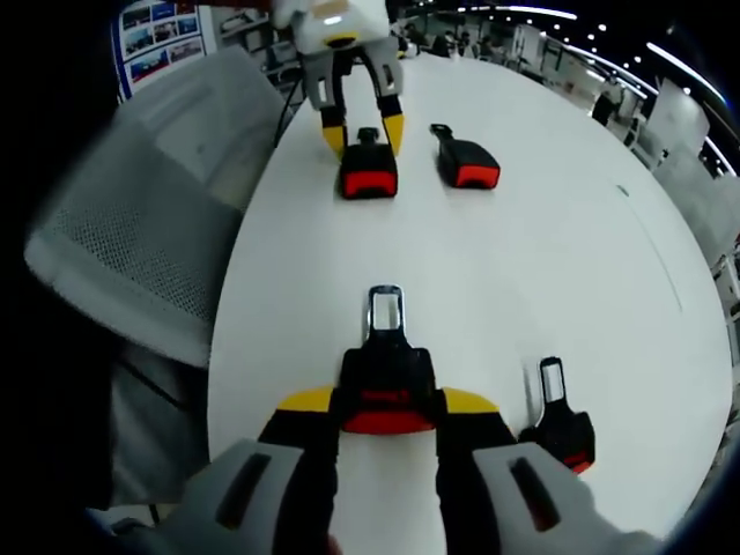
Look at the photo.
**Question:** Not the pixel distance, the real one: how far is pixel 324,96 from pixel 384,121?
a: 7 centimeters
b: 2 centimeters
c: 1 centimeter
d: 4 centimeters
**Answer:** a

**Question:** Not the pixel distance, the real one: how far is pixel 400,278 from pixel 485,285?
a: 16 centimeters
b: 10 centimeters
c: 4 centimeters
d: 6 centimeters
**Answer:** d

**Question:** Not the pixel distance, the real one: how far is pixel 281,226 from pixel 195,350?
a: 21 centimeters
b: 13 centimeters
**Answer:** b

